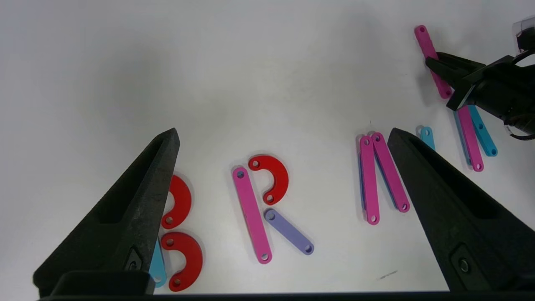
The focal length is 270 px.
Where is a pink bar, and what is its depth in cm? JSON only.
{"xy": [240, 176], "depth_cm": 35.9}
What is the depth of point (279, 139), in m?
0.38
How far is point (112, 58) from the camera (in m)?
0.34
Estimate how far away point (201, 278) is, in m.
0.34
